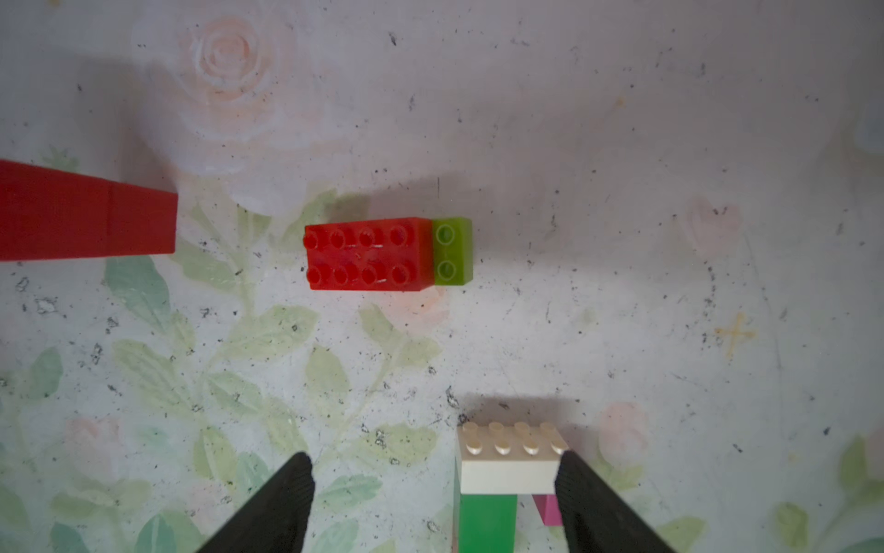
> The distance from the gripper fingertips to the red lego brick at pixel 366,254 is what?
approx. 9.2 cm
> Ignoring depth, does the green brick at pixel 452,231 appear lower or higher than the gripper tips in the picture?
higher
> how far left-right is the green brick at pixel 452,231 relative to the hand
right by 0.8 cm
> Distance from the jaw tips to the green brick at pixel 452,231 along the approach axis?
approx. 8.3 cm
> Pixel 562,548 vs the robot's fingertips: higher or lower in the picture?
lower
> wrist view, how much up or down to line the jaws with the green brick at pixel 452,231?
up by 4.4 cm
